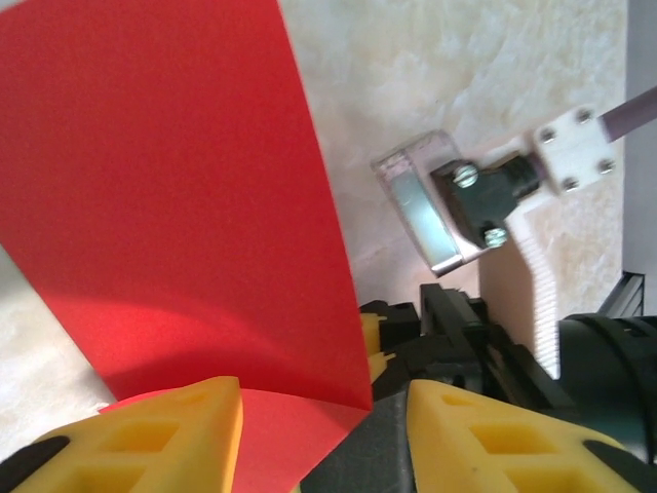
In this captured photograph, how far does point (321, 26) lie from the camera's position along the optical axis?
0.543 feet

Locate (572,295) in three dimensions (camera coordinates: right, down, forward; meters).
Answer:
(0.247, 0.045, 0.396)

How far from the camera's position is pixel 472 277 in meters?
0.27

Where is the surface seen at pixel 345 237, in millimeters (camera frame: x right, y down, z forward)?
(11, -6, 191)

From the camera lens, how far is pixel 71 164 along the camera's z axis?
11.0cm

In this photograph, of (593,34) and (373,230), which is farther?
(593,34)

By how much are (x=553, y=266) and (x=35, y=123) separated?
14.98 inches

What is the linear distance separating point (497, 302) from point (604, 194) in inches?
14.70

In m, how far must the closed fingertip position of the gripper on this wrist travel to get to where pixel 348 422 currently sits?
0.01

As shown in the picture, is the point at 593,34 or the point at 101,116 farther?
the point at 593,34

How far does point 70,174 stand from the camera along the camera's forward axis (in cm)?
11.0

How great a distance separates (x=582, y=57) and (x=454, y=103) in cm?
19.3

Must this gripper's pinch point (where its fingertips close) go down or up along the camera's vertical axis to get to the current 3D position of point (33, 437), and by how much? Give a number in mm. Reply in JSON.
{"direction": "down", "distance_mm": 22}

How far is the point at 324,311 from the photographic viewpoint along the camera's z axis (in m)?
0.11

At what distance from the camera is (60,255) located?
0.379 feet

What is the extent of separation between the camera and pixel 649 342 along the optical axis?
11.9 centimetres

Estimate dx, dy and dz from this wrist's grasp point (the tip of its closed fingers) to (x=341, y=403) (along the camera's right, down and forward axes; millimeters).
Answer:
(4, 6, 13)

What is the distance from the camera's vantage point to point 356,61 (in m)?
0.18

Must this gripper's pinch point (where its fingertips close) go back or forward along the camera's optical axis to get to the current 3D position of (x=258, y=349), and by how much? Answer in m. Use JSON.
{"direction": "forward", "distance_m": 0.024}

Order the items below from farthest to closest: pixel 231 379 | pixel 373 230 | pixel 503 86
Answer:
1. pixel 503 86
2. pixel 373 230
3. pixel 231 379

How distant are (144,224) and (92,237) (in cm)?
1.6

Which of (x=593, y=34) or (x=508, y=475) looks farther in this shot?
(x=593, y=34)

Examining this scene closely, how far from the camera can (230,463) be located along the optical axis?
8.3 centimetres

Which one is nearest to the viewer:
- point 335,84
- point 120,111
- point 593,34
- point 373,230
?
point 120,111

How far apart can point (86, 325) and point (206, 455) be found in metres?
0.08

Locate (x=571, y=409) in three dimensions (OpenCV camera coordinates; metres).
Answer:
(0.064, 0.041, 0.102)

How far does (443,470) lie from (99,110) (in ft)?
0.38
